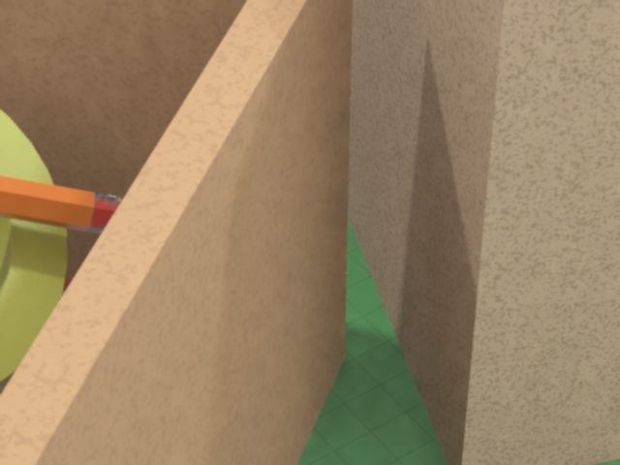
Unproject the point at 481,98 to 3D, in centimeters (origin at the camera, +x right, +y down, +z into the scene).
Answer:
(4.4, -3.4, 46.5)

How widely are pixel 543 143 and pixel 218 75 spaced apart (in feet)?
0.295

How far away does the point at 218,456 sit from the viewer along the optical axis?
475 mm

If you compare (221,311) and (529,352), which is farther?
(529,352)

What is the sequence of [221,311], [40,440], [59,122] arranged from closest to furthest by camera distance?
[40,440], [221,311], [59,122]

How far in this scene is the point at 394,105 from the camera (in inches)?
21.86

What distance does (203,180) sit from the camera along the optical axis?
16.10 inches

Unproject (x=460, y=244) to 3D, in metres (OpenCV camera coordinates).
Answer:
(0.042, 0.003, 0.509)

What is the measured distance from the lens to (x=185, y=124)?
0.421 meters

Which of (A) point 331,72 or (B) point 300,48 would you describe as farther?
(A) point 331,72

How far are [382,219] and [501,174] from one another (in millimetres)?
128

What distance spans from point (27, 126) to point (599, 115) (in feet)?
0.602

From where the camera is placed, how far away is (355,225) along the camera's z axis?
64.0 centimetres

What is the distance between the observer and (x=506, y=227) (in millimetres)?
486

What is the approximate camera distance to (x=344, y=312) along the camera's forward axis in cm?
58.4

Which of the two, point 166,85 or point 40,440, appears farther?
point 166,85

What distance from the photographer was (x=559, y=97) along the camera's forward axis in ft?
1.507

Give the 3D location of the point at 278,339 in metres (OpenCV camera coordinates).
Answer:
(-0.009, 0.030, 0.508)

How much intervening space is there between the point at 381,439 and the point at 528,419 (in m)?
0.053

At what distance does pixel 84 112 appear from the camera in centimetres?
54.5

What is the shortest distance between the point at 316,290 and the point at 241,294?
0.080 m

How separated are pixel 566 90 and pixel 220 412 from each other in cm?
12.0

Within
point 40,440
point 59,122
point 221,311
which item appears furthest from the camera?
point 59,122
